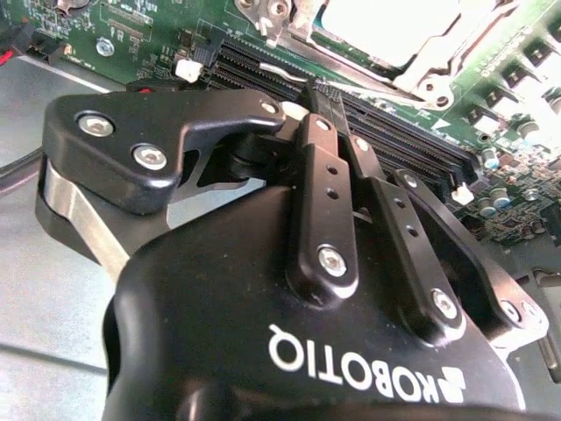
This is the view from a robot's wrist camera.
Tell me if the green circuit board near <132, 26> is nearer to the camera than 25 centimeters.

yes

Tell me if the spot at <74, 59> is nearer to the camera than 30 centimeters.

yes

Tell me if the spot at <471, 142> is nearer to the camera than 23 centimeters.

yes

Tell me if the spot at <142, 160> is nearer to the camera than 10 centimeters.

yes

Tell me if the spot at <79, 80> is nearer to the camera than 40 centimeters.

yes

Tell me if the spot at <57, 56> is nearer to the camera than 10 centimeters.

no

